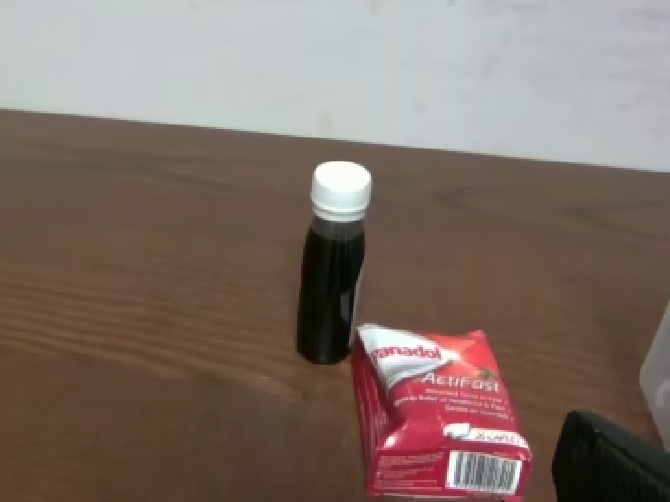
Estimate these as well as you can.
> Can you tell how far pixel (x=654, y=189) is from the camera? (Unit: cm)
Around 58.3 cm.
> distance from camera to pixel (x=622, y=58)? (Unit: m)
0.553 m from the camera.
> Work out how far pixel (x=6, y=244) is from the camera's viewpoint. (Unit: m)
Somewhere near 0.420 m.
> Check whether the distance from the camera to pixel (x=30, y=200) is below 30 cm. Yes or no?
no
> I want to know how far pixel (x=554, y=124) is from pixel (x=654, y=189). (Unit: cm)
Just about 10.5 cm.
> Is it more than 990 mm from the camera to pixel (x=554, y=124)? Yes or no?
no
